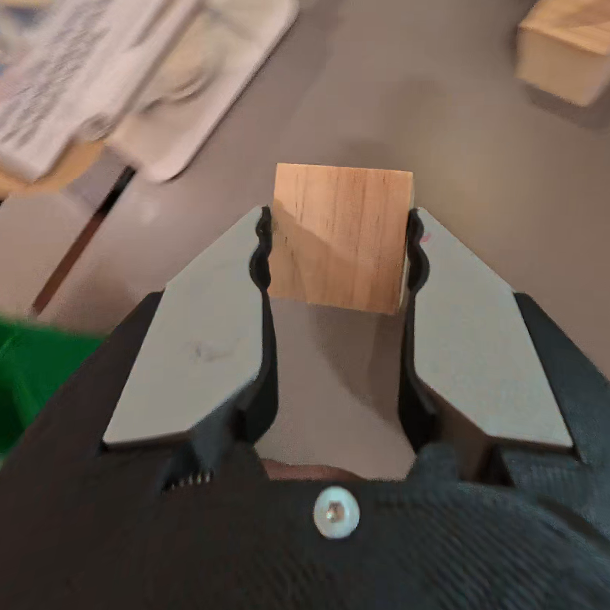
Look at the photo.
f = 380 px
Prompt: what depth is the wooden cube located at (340, 234) at
Report lengths in centimeters. No need to be exact. Digits only.
Response: 13

Prompt: Quick one: depth of the point at (135, 330) in centimeters? No need to be exact. Digits only.
Response: 9

Prompt: Distance of the point at (571, 275) from the lens in centimeters? No need to be exact. Digits only.
Response: 22

Prompt: Let me know the depth of the desk located at (526, 209). Report lengths in centimeters. No need to be exact. Digits only.
Response: 23

Prompt: Depth of the point at (68, 353) minus depth of the point at (535, 411) in centimeters? No need to be exact. Digits only.
Response: 26

Prompt: Give me the depth of the point at (221, 257). Report lengths in centimeters. No need to be exact. Digits only.
Response: 11

Prompt: Is the point at (165, 281) in excess of 62 centimeters from the lens?
Response: no

